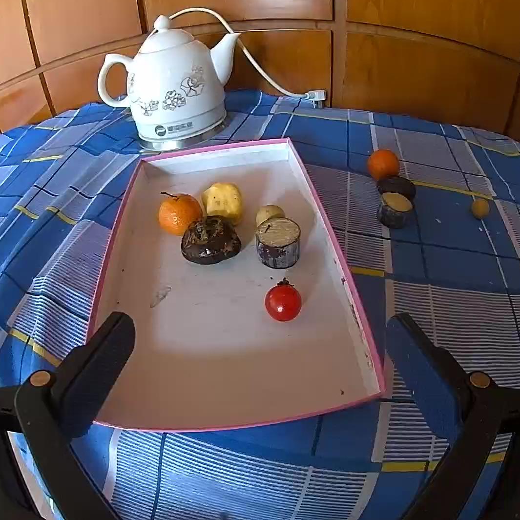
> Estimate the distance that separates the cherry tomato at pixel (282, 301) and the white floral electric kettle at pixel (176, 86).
About 0.324 m.
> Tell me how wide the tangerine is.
About 0.041 m.
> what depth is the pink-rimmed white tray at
About 0.198 m.
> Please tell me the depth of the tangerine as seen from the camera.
About 0.265 m.
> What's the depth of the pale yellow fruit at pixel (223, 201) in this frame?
About 0.280 m.
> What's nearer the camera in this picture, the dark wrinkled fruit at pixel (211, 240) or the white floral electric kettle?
The dark wrinkled fruit.
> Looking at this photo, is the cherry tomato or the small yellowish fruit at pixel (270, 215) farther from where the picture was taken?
The small yellowish fruit.
